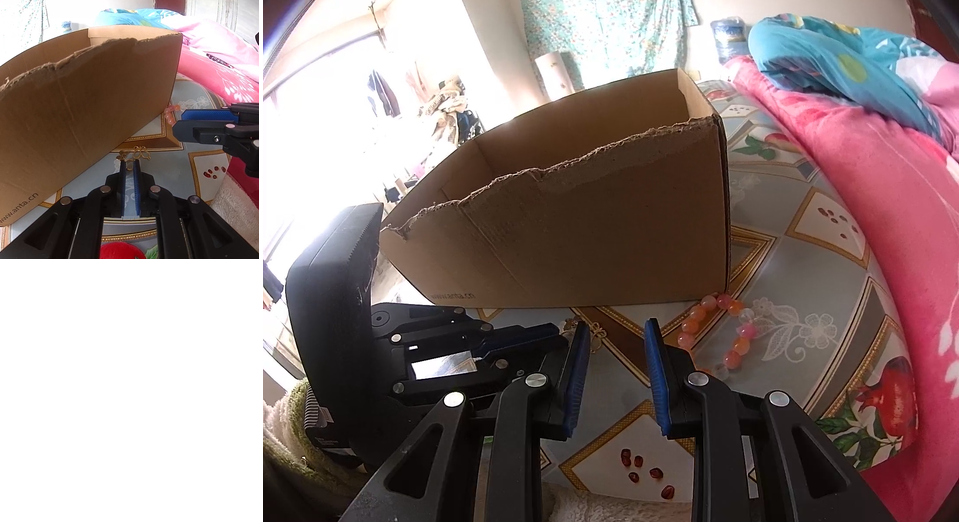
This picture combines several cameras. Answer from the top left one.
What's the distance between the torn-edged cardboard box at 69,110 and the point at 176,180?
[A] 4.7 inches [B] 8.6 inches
A
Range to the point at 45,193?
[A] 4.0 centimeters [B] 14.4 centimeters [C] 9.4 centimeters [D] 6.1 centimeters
C
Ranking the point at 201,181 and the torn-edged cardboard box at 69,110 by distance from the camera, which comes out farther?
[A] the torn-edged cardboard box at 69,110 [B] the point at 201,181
B
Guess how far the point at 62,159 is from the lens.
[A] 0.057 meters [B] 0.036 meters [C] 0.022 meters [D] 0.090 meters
D
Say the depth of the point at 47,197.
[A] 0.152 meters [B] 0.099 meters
B
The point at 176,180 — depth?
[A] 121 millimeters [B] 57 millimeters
A
